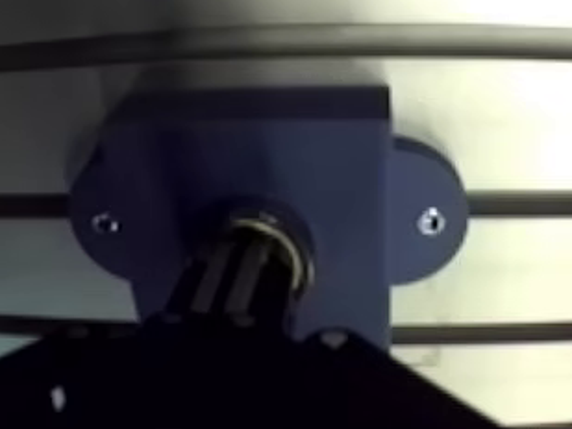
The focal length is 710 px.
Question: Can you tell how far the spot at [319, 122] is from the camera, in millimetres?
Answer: It's roughly 171 millimetres from the lens.

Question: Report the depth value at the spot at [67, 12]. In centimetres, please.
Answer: About 18.9 centimetres from the camera.

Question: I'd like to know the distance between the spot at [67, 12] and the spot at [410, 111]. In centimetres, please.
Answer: About 10.1 centimetres.

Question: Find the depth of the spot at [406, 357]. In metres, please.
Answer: 0.237 metres.

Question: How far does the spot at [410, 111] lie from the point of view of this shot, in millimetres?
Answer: Roughly 193 millimetres.

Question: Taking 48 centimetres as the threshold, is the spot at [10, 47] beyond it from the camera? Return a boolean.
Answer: false

